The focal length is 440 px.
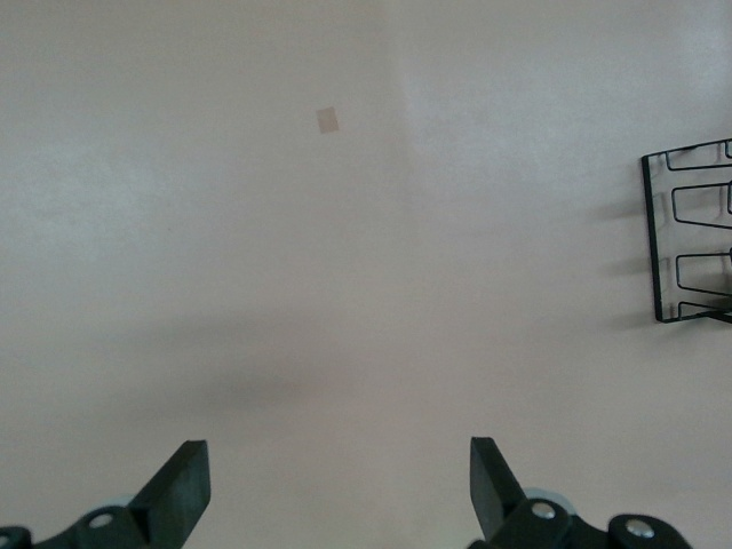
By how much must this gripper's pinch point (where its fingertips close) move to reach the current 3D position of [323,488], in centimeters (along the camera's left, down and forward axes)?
(5.7, 24.1, 47.4)

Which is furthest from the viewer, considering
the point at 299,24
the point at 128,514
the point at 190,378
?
the point at 190,378

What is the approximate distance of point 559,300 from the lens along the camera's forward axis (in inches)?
23.63

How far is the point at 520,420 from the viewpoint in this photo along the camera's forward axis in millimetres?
624

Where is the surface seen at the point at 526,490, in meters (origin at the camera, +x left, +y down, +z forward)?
(-0.228, 0.305, 0.638)

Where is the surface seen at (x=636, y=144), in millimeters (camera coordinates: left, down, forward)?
(-348, -176, 572)

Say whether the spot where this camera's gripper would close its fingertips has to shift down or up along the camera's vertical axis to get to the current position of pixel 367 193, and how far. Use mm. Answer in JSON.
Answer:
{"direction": "up", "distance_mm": 174}

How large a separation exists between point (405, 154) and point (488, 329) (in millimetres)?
260

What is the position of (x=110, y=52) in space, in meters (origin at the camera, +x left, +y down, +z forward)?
(0.328, -0.288, 0.556)

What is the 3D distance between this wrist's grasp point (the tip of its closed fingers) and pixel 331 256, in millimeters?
439

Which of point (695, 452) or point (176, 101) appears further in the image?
point (695, 452)

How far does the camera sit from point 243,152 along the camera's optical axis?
0.573 meters

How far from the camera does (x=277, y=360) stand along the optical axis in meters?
0.612

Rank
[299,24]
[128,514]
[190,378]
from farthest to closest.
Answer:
[190,378]
[299,24]
[128,514]

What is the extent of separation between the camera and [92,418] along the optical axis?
0.623 m

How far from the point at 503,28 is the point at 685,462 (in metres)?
0.651

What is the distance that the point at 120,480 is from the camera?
2.087 ft

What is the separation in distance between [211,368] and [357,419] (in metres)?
0.216

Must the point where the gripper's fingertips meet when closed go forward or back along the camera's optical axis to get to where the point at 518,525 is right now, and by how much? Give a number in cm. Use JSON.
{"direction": "back", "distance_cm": 6.3}

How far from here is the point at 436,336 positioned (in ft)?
1.992

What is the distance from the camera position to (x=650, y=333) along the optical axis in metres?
0.607

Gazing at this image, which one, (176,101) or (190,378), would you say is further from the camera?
(190,378)

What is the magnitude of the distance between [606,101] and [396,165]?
11.11 inches

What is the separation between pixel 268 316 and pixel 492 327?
0.306 m

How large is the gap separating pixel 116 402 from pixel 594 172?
2.376ft

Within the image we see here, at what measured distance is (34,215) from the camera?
0.584 metres

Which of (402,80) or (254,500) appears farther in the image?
(254,500)
